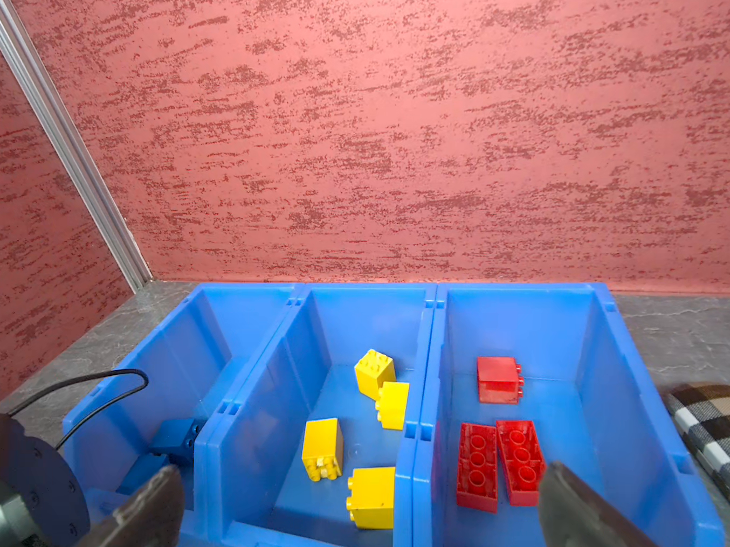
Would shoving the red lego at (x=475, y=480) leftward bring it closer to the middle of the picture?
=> Yes
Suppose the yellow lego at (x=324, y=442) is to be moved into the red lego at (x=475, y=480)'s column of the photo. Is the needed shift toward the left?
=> No
